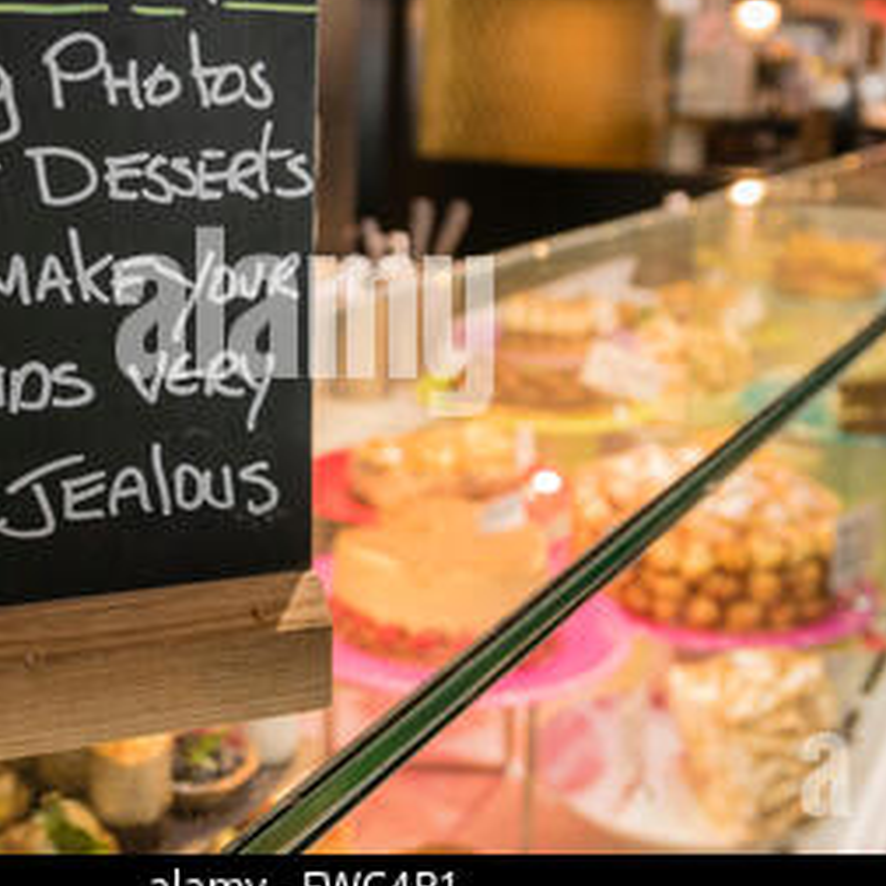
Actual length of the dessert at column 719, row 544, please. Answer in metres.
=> 0.24
